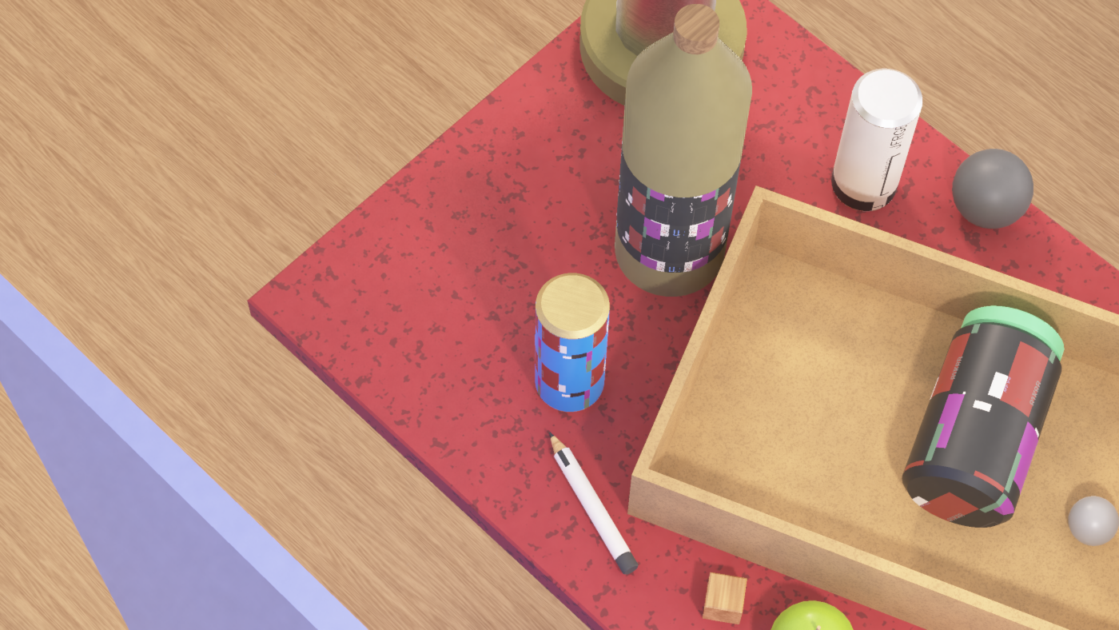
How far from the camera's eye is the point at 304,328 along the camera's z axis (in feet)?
5.457

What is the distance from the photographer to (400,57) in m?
2.850

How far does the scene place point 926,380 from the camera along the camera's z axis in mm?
1646

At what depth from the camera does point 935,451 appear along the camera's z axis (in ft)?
5.045

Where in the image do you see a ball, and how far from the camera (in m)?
(993, 189), 1.661 m

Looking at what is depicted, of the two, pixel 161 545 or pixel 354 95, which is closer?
pixel 161 545

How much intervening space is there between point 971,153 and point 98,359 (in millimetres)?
1149

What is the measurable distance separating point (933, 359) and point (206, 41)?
1.479 meters

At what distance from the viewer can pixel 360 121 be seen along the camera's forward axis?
110.38 inches

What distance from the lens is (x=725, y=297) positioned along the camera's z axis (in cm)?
162.9

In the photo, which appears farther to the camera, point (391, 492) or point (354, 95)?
point (354, 95)

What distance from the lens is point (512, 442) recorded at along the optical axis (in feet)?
5.321

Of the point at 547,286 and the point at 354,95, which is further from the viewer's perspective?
the point at 354,95

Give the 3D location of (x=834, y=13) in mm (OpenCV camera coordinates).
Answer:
(372, -407, 2890)

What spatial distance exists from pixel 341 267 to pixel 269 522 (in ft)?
3.022

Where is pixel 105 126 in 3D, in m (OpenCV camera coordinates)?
(-0.594, -0.246, 2.795)

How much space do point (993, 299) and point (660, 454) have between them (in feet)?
0.930

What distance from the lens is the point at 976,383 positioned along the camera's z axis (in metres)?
1.556

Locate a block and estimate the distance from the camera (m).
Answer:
(724, 598), 1.539 m
